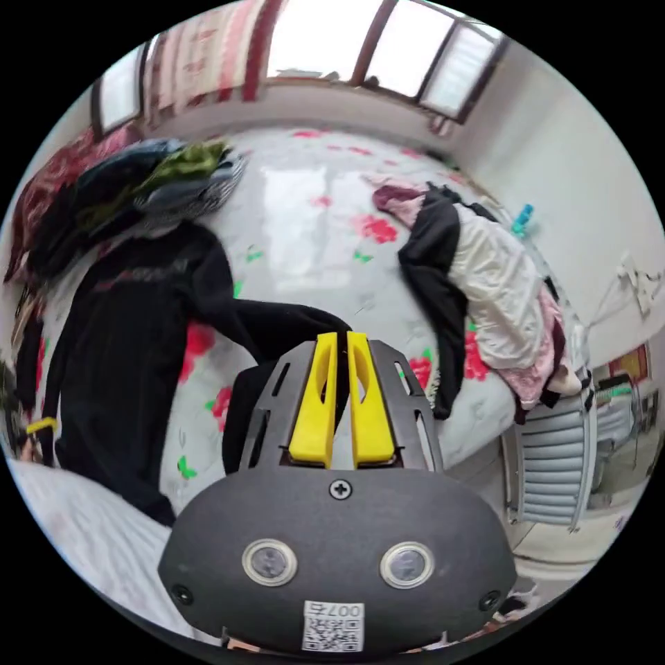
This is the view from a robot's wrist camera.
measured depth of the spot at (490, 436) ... 11.4 inches
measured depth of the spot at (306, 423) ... 2.7 inches
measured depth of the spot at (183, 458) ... 7.5 inches
